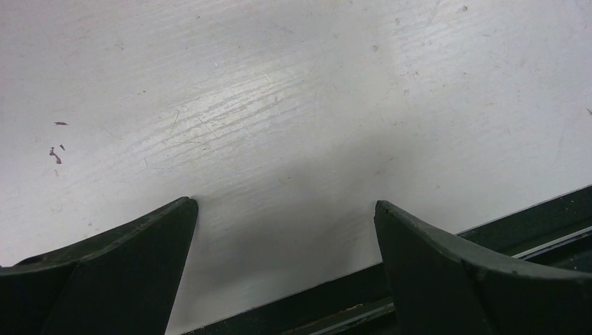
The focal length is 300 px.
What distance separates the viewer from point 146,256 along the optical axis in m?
0.102

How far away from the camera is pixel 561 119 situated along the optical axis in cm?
16.1

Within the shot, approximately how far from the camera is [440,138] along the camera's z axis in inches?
6.22

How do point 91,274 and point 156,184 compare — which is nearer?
point 91,274

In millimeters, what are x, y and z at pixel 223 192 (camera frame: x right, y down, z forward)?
(-36, 11, 154)

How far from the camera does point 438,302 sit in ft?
0.275

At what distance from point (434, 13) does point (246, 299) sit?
0.177 m

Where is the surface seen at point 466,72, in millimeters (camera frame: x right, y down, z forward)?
(90, -52, 156)

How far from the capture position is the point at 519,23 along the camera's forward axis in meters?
0.156

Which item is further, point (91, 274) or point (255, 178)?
point (255, 178)

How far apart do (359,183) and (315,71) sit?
6.1 centimetres

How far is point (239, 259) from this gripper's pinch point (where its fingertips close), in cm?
3.8

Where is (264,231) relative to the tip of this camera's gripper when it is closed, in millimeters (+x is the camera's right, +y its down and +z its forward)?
(-10, 14, 7)

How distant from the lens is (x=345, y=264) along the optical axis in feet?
0.525

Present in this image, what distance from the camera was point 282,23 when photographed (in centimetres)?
14.9

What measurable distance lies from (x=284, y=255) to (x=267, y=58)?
0.329 ft

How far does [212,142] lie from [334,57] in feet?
0.245

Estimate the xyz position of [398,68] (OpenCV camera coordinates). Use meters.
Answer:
(0.053, -0.053, 0.154)

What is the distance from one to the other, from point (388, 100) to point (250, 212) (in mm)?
91

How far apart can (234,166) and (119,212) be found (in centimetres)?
6.3

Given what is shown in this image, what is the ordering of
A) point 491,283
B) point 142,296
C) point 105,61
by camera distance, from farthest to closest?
point 105,61 > point 142,296 > point 491,283

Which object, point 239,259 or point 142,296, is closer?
point 142,296

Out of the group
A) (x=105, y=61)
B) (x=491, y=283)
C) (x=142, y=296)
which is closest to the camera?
(x=491, y=283)

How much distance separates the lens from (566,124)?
0.161 m

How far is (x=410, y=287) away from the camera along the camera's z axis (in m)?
0.103

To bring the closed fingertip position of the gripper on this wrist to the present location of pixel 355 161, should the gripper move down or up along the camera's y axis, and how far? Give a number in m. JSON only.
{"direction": "up", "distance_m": 0.022}

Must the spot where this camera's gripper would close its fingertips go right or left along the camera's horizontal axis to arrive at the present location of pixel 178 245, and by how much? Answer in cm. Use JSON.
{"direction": "left", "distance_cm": 4.5}
